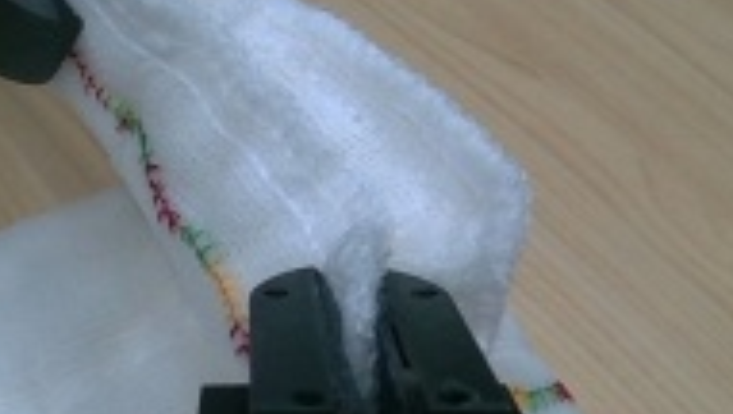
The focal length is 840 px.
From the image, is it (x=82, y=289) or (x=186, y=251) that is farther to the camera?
(x=82, y=289)

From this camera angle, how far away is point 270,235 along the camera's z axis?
10.7 cm

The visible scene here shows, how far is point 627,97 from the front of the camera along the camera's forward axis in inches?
11.11

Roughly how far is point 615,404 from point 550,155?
3.32 inches

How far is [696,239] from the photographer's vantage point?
242mm

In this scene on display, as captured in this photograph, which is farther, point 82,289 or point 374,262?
point 82,289

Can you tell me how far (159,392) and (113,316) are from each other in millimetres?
24

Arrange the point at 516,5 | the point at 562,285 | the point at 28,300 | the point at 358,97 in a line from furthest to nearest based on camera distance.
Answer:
1. the point at 516,5
2. the point at 562,285
3. the point at 28,300
4. the point at 358,97

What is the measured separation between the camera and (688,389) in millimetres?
206

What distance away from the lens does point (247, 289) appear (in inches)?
4.12

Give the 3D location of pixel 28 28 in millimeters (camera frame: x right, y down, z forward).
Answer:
(-57, -30, 138)

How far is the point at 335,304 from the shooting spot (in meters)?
0.097

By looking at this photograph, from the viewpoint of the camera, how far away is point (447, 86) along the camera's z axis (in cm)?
27.2

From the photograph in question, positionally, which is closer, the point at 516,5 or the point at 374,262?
the point at 374,262

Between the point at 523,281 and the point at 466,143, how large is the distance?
11.8 centimetres

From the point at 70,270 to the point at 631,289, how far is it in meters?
0.144

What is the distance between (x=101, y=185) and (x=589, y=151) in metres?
0.143

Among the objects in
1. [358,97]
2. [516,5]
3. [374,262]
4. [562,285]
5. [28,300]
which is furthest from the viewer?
[516,5]

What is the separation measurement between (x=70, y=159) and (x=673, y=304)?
16.5cm

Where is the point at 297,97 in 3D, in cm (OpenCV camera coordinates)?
(-1.0, -1.6, 12.3)

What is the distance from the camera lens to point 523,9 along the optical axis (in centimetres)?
30.9

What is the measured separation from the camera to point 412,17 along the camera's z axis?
29.5cm

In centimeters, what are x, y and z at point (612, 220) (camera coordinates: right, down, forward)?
(6.8, 0.4, 24.2)
